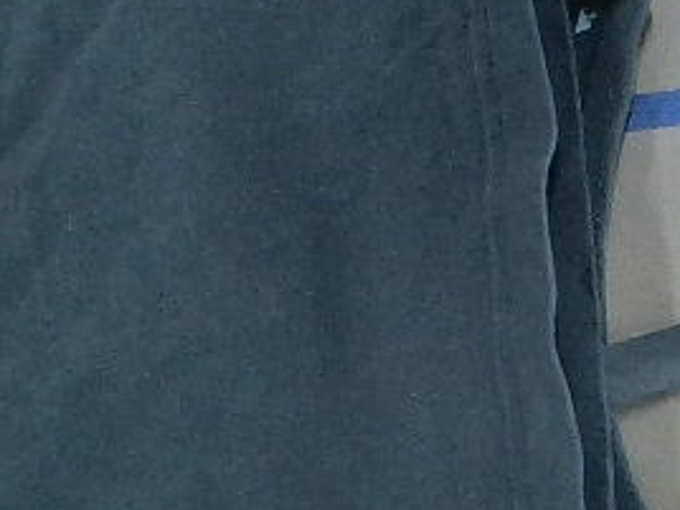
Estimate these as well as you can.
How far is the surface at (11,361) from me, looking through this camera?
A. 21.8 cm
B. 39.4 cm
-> B
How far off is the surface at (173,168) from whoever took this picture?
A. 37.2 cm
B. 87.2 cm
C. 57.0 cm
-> A
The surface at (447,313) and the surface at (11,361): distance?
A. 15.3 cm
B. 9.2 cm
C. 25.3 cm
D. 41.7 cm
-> A
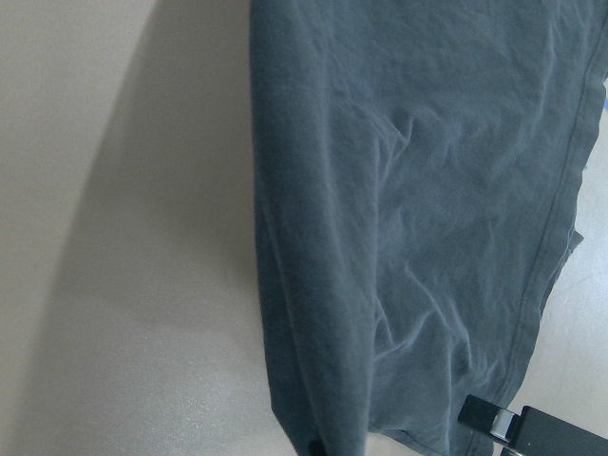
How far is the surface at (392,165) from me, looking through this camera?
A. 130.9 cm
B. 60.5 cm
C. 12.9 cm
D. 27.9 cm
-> D
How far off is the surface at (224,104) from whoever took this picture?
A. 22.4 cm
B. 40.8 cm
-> A
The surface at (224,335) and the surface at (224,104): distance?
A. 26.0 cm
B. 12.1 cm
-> B
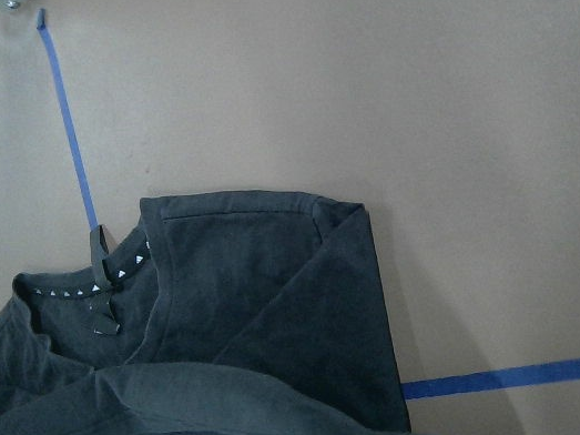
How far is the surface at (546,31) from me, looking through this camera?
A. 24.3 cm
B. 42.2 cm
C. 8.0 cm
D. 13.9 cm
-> A
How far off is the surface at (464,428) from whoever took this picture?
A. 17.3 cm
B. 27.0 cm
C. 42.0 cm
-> B
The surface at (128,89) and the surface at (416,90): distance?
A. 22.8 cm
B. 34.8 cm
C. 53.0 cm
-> A
